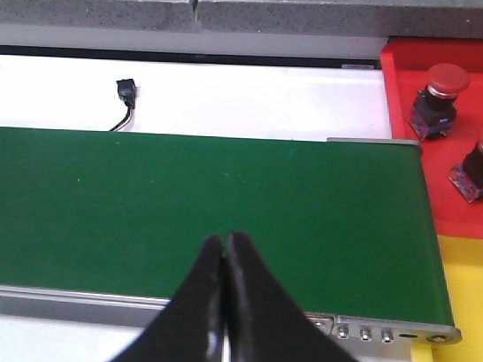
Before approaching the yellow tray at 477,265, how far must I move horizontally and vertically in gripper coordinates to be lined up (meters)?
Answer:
right: 0.209 m, down: 0.151 m
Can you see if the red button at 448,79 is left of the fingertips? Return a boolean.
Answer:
false
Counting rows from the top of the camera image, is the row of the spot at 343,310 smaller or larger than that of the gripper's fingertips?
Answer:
larger
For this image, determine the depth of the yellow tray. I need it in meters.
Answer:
0.371 m
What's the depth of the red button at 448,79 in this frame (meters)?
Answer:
0.407 m
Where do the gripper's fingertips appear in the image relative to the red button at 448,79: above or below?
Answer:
below
